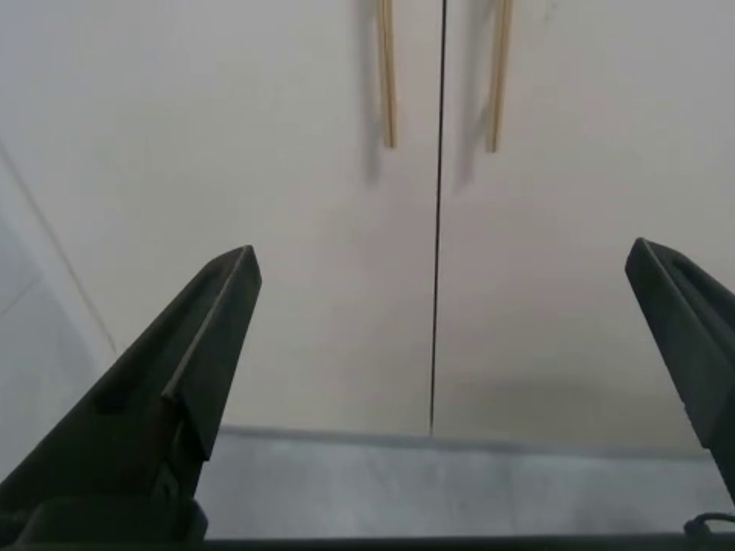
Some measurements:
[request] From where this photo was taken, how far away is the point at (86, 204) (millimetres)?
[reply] 473 millimetres.
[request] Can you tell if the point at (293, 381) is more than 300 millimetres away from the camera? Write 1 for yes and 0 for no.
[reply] 1
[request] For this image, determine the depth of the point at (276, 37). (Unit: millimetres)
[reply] 350 millimetres.
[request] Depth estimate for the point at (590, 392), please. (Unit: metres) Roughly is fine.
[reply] 0.57 metres.
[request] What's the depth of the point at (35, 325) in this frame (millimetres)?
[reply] 555 millimetres.
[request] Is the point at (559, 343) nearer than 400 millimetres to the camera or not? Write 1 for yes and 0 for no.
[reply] 0
